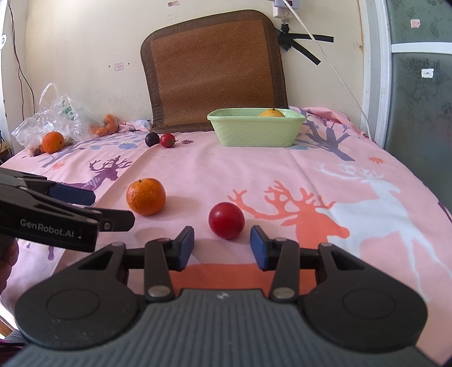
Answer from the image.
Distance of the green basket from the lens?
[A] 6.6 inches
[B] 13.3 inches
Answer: B
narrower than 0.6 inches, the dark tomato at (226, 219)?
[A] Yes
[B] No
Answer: B
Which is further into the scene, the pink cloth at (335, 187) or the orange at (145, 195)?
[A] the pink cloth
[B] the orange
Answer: A
